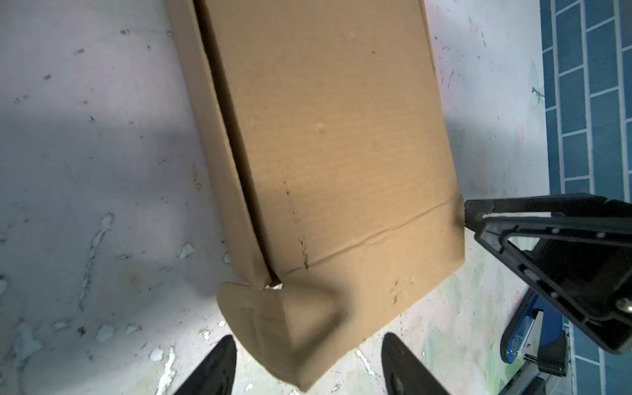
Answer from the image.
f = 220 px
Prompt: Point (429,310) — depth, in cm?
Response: About 24.1 cm

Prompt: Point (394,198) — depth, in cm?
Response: About 12.7 cm

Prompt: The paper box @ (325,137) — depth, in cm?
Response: About 10.4 cm

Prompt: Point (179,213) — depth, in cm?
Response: About 12.3 cm

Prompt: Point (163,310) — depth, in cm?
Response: About 11.8 cm

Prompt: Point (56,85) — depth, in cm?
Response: About 10.0 cm

